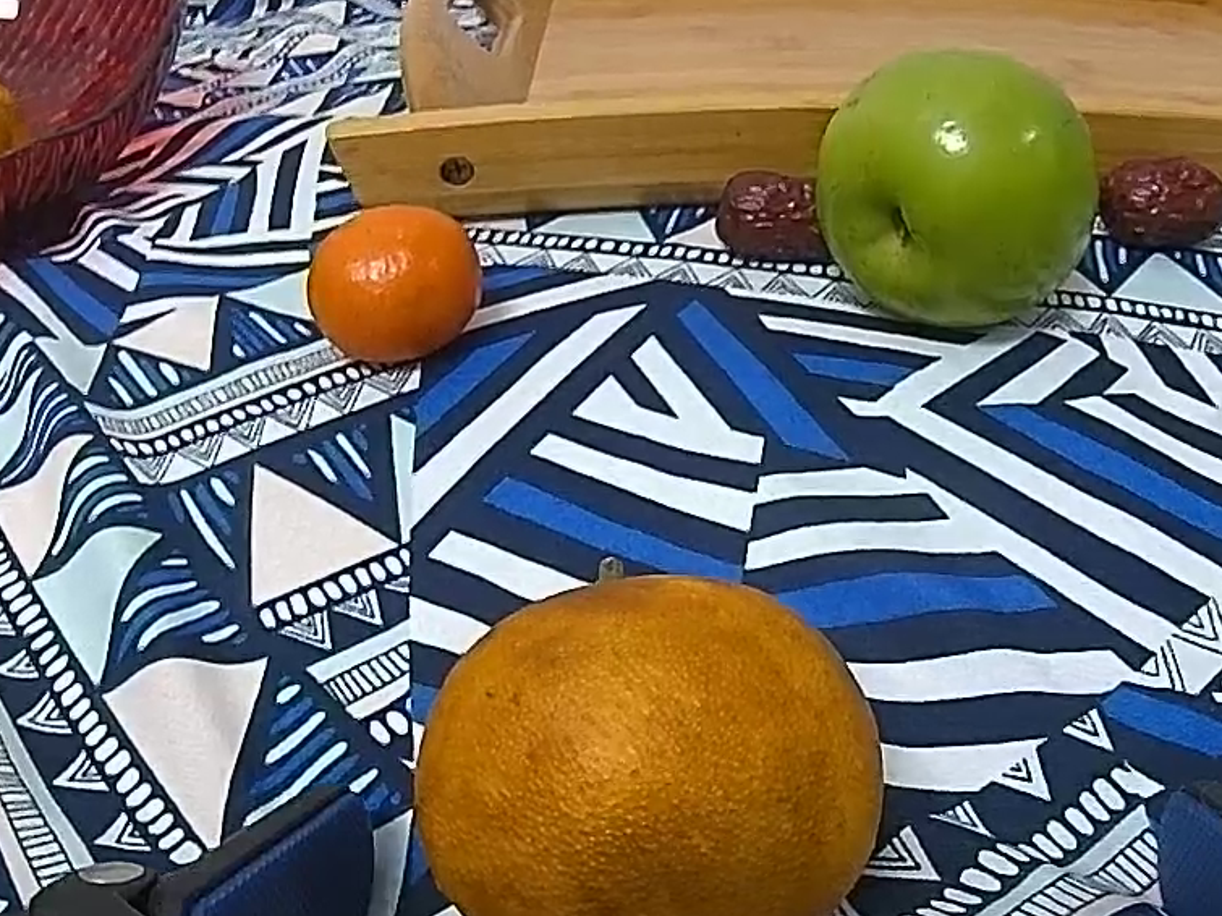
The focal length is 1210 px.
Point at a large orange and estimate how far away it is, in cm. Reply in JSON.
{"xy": [648, 785], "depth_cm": 10.7}
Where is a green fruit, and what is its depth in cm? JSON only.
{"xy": [954, 172], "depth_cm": 21.5}
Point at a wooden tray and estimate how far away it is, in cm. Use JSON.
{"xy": [594, 112], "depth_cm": 26.9}
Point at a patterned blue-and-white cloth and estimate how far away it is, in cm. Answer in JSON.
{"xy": [180, 565], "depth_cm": 18.7}
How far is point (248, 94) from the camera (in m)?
0.404
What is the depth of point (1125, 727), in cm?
16.7
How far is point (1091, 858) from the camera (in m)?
0.149
